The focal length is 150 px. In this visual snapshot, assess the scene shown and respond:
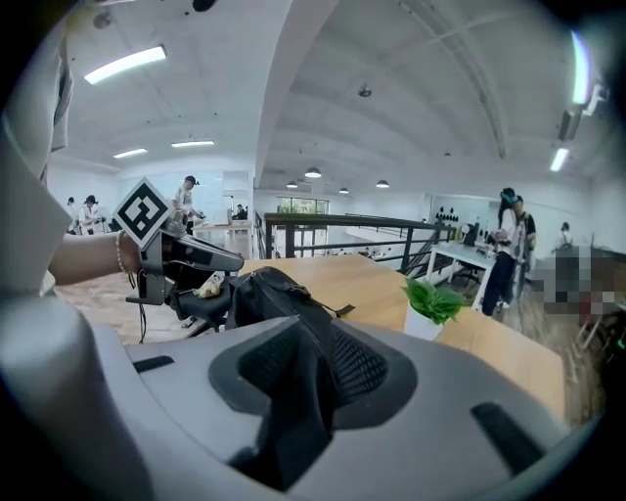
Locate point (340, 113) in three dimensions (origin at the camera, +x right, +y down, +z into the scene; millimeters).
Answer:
(638, -3228, 2813)

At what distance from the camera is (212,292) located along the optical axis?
0.859 meters

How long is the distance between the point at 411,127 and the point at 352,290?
4439 millimetres

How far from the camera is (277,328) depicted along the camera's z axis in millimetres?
82

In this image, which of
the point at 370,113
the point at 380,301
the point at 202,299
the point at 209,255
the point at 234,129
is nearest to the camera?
the point at 209,255

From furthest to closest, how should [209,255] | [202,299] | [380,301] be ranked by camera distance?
[202,299]
[380,301]
[209,255]

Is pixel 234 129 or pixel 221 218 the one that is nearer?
pixel 221 218

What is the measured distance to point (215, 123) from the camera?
8.945 ft

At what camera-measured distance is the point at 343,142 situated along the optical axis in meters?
4.099

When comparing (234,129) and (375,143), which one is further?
(375,143)

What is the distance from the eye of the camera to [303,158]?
16.064 ft

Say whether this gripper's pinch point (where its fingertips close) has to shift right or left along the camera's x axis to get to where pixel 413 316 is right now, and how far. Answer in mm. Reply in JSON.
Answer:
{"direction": "right", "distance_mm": 233}

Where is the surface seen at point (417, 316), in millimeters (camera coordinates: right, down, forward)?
(228, 156, 270)

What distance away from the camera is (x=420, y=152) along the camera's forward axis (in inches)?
141.93

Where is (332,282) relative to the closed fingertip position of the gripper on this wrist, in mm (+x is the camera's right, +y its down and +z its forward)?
(82, 99, 505)

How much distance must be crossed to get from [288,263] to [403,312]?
0.601m

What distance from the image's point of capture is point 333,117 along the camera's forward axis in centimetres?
302.8

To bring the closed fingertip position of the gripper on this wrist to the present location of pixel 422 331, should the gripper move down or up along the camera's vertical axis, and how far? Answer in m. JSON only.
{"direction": "down", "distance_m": 0.137}

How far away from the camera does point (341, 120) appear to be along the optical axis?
3.104m

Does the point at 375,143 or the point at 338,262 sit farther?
the point at 375,143

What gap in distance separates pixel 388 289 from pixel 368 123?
4.313 metres

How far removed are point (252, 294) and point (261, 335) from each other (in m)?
0.205

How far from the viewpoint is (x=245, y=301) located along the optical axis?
0.257m

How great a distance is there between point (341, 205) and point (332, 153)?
7.155 feet

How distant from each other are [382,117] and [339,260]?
3.947m

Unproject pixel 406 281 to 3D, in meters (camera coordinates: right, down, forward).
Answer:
(0.226, 0.086, 0.324)

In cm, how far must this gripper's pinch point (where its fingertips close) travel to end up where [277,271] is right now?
21.0
